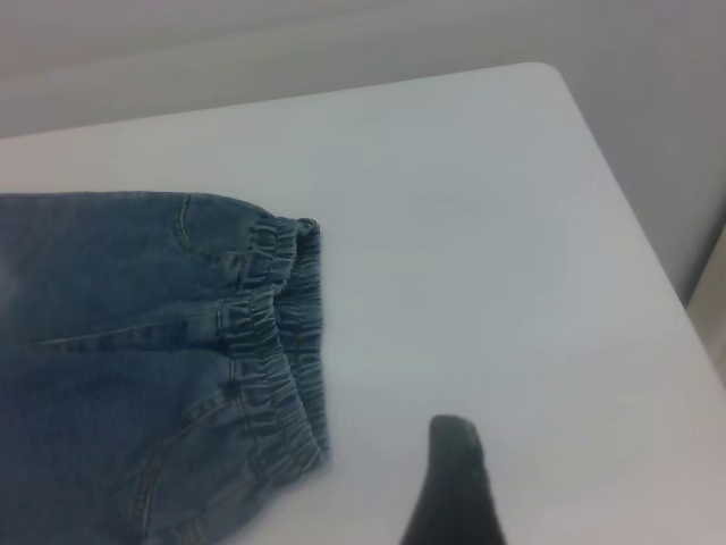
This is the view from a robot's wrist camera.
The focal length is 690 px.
(1) How far away does the waistband @ (278, 341) sit from the point where this was shot? No need to be exact.
Solution: 51 cm.
(2) Please determine how far apart pixel (448, 377) and the waistband @ (278, 341) are. No need to be exact.
Solution: approx 13 cm
(3) Need depth of pixel (448, 377) from the camera. No need to be exact.
Solution: I'd say 49 cm.
(4) At what distance from the camera does pixel (480, 191) appear? No need to be exact.
Solution: Close to 61 cm.
